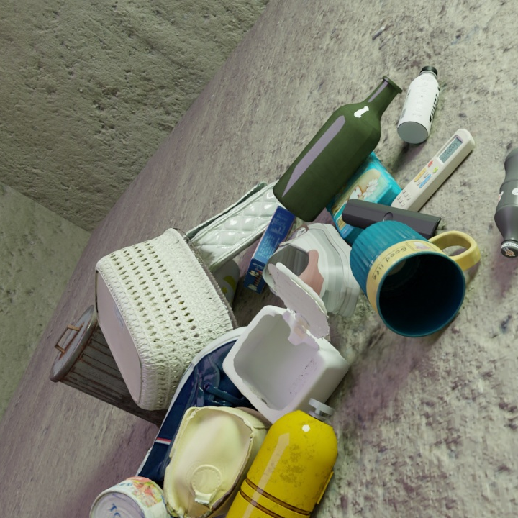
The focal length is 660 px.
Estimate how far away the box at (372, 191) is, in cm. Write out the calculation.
Edge pixels: (387, 170), (338, 231)
Real span ≈ 10.6 cm
Span in the image = √((387 − 338)² + (231 − 170)²) = 78 px
Distance = focal length × real span / span in the image = 660 × 10.6 / 78 = 89.7 cm
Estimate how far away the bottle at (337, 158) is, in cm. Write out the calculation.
Edge pixels: (394, 82), (288, 210)
Real span ≈ 21.6 cm
Span in the image = √((394 − 288)² + (210 − 82)²) = 166 px
Distance = focal length × real span / span in the image = 660 × 21.6 / 166 = 85.9 cm
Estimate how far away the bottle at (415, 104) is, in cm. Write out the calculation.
Edge pixels: (429, 65), (410, 143)
Real span ≈ 10.4 cm
Span in the image = √((429 − 410)² + (143 − 65)²) = 80 px
Distance = focal length × real span / span in the image = 660 × 10.4 / 80 = 85.8 cm
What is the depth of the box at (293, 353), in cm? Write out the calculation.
Edge pixels: (317, 295), (262, 416)
Real span ≈ 13.8 cm
Span in the image = √((317 − 262)² + (416 − 295)²) = 133 px
Distance = focal length × real span / span in the image = 660 × 13.8 / 133 = 68.5 cm
